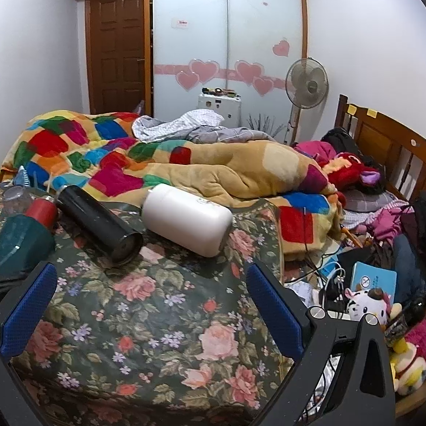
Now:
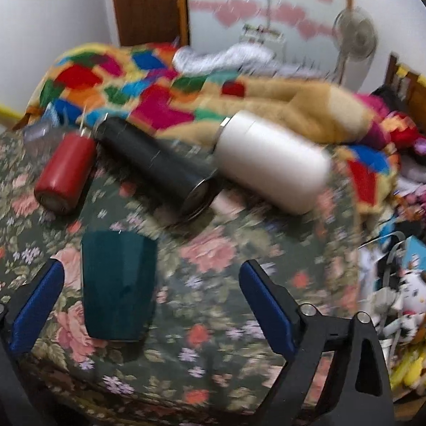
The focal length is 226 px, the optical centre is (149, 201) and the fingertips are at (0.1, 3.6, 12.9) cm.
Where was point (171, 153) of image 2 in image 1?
[108, 217]
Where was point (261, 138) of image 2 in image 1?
[175, 203]
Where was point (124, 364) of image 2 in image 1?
[72, 364]
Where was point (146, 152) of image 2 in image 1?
[91, 215]
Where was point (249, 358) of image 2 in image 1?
[167, 361]
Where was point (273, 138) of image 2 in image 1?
[184, 203]
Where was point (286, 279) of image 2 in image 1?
[196, 305]
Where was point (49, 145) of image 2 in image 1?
[22, 206]
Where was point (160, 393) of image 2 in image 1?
[99, 386]
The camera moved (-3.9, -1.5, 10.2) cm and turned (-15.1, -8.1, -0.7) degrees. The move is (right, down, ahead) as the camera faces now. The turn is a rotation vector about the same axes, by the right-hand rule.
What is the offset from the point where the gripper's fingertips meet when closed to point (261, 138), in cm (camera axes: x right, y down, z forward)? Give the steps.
Match in image 1: (175, 203)
Lens distortion: too large to triangulate
Estimated depth ≈ 22.0 cm
Right of the camera ≈ 12.3 cm
Down from the camera ≈ -7.0 cm
From the fingertips = (right, down, depth) - fingertips = (12.3, -7.0, 22.0) - (0.1, 3.6, 12.9) = (12.2, -10.6, 9.1) cm
If I closed now, would that point be between the fingertips? no
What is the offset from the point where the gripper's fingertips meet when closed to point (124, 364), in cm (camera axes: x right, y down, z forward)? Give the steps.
Match in image 1: (72, 364)
Lens distortion: too large to triangulate
Estimated depth ≈ 16.9 cm
Right of the camera ≈ -2.3 cm
Down from the camera ≈ 15.2 cm
From the fingertips = (right, down, depth) - fingertips = (-2.3, 15.2, 16.9) - (0.1, 3.6, 12.9) = (-2.4, 11.6, 4.0) cm
If I closed now, would that point be between the fingertips? no
